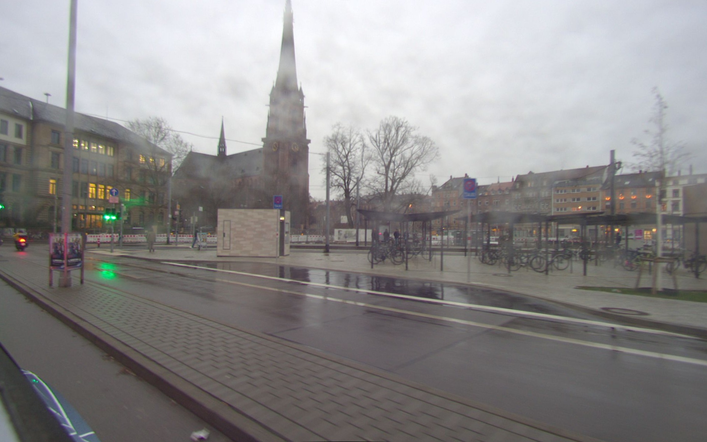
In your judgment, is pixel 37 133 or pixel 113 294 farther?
pixel 37 133

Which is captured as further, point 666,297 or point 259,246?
point 259,246

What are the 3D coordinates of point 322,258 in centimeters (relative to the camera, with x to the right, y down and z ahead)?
(-157, 234, 2263)

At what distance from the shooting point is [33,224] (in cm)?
5556

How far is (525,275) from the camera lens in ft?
48.6

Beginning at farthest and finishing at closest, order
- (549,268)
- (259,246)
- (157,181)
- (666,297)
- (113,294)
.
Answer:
(157,181)
(259,246)
(549,268)
(666,297)
(113,294)

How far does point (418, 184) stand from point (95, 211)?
62403mm

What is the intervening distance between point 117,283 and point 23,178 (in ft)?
230

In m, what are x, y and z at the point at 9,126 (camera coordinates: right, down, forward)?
(-54.31, -14.46, 58.91)

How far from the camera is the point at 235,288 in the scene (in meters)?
21.4

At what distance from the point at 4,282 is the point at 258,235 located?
11870 mm

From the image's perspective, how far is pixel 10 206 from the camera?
194 ft

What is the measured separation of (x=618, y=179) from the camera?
79.5ft

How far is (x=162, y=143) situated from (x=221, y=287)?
4991 cm

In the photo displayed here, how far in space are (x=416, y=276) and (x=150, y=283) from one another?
854 centimetres

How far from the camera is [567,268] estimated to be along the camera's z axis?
1687 centimetres

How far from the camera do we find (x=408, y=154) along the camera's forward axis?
208 feet

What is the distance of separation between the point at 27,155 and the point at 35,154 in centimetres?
109

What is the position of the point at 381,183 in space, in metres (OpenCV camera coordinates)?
(5.45, -5.80, 59.85)

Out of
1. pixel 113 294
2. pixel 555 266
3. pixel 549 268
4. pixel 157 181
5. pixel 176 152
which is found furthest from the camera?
pixel 176 152

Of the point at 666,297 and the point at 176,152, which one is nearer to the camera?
the point at 666,297

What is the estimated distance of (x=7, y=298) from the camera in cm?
809

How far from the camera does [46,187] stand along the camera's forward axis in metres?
63.0
